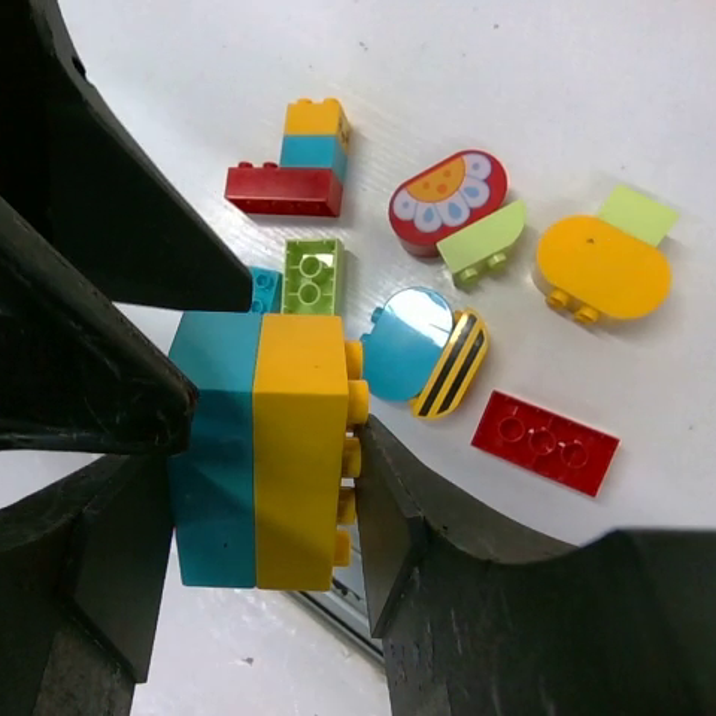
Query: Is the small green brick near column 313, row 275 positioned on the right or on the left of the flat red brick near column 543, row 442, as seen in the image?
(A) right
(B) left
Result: (B) left
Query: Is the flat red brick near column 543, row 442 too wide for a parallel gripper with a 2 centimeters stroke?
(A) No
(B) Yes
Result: (B) Yes
